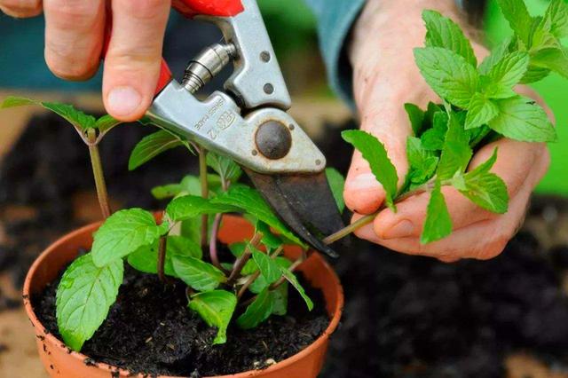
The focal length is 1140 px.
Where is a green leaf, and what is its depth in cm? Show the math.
Position in the image: (85, 298)
Edge pixels: (66, 343), (114, 260)
Size in pixels = √((114 - 66)² + (343 - 260)²) = 96 px
Actual size ≈ 4.5 cm
Distance from the camera = focal length · actual size / size in pixels = 1140 · 4.5 / 96 = 53.4 cm
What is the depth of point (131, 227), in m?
0.527
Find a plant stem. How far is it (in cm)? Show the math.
Position in the image: (374, 215)
Edge pixels: (324, 242), (433, 181)
Size in pixels = √((433 - 324)² + (242 - 181)²) = 125 px
Actual size ≈ 6.1 cm
Distance from the camera = focal length · actual size / size in pixels = 1140 · 6.1 / 125 = 55.6 cm
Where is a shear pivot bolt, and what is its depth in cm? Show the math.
Position in the image: (273, 139)
Edge pixels: (266, 122), (280, 158)
Size in pixels = √((280 - 266)² + (158 - 122)²) = 39 px
Actual size ≈ 1.9 cm
Distance from the camera = focal length · actual size / size in pixels = 1140 · 1.9 / 39 = 55.5 cm
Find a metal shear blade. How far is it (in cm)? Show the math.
Position in the image: (302, 205)
Edge pixels: (244, 169), (337, 255)
Size in pixels = √((337 - 244)² + (255 - 169)²) = 127 px
Actual size ≈ 6.3 cm
Distance from the camera = focal length · actual size / size in pixels = 1140 · 6.3 / 127 = 56.6 cm
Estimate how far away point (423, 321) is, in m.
0.737
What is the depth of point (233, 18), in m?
0.542
